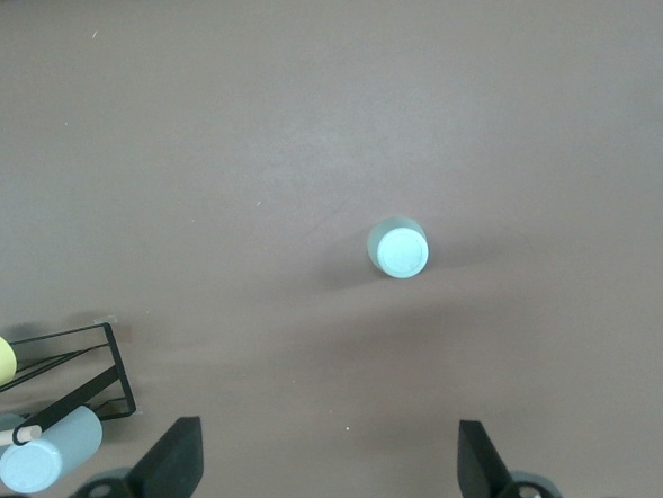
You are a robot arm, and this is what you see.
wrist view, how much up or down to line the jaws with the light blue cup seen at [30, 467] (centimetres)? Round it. Down 17 centimeters
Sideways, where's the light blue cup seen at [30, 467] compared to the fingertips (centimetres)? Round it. Left 32 centimeters
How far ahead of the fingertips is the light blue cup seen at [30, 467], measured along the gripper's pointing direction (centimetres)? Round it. 26 centimeters
